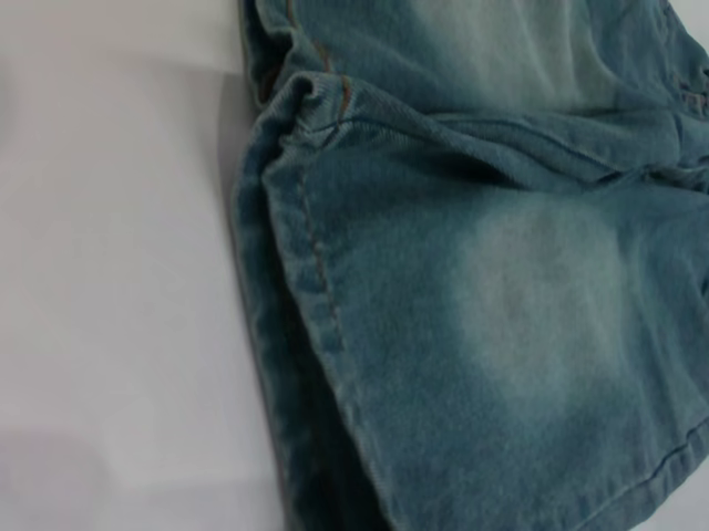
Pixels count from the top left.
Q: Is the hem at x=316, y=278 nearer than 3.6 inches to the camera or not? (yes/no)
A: no
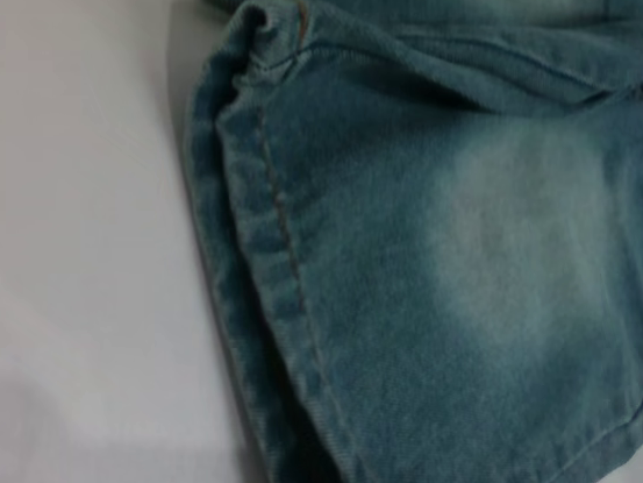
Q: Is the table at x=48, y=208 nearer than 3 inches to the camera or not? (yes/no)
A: no
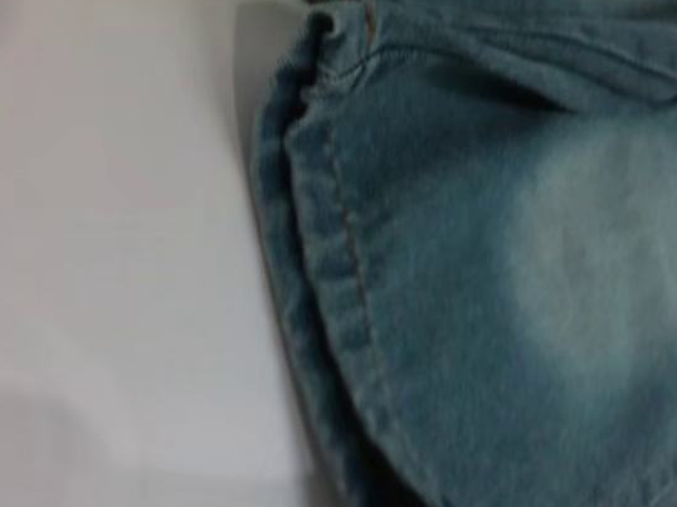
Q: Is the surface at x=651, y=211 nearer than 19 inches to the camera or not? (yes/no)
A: yes
